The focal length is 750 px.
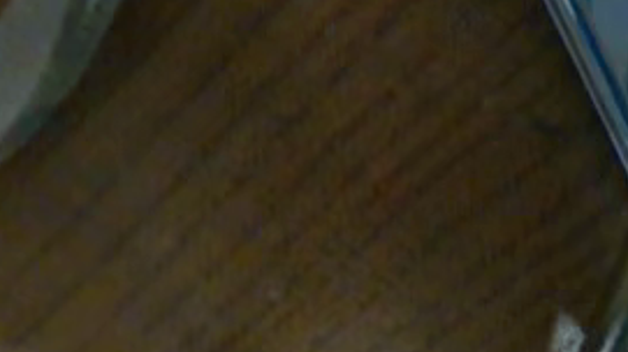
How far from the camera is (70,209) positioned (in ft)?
0.309

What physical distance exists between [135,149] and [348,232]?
27 millimetres

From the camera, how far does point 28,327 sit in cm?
10.0

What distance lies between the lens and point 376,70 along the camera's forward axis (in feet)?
0.275

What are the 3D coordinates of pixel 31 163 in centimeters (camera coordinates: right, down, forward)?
(-3.3, -0.1, 9.3)

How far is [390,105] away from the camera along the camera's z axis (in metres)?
0.085

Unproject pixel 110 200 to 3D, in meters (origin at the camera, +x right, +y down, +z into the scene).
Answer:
(-0.024, 0.003, 0.093)

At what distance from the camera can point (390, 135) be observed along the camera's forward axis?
0.086m

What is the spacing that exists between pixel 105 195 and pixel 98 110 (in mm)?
10

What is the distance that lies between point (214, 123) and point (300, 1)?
1.7 centimetres

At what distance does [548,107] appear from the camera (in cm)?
8.2

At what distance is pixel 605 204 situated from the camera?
84 mm

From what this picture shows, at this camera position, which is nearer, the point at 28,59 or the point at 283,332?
the point at 28,59

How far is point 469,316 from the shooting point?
9.1 cm

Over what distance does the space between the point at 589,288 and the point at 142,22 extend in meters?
0.060

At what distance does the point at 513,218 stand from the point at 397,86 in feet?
0.068

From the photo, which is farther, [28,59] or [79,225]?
[79,225]

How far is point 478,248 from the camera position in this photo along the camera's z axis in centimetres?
8.8

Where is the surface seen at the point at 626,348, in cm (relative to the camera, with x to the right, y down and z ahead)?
(3.0, 1.7, 6.9)

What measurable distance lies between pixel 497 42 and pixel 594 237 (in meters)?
0.026
